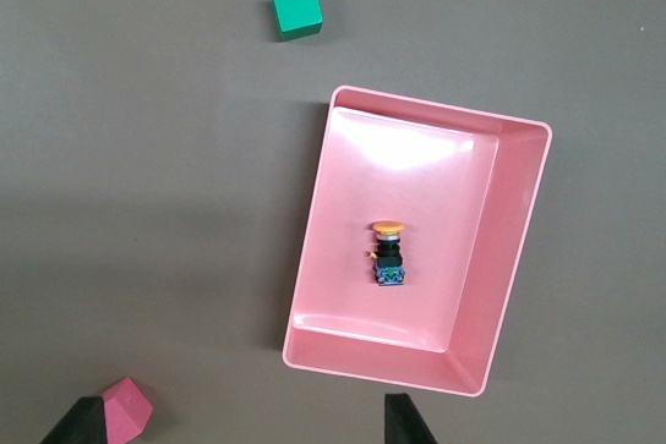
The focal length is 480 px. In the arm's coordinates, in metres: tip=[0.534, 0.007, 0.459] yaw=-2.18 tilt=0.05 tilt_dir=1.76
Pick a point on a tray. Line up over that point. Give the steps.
Tray: pixel (306, 241)
Spot straight below the gripper: (276, 222)
Offset right in the image ≈ 0.036 m
Offset up in the image ≈ -0.017 m
Image right, in the arm's axes = (cos(yaw), sin(yaw)) = (cos(-2.18), sin(-2.18)) = (-0.572, -0.820)
Image up, in the arm's axes = (-sin(yaw), cos(yaw)) = (0.820, -0.572)
Move = offset right × image right + offset up × image up = 0.036 × (-0.572, -0.820) + (-0.017) × (0.820, -0.572) = (-0.035, -0.020) m
New position = tip + move = (0.534, 0.007) + (-0.035, -0.020) = (0.499, -0.013) m
Length of the move = √((-0.035)² + (-0.020)²) = 0.040 m
Already lined up (within 0.02 m)? 0.040 ≥ 0.02, so no
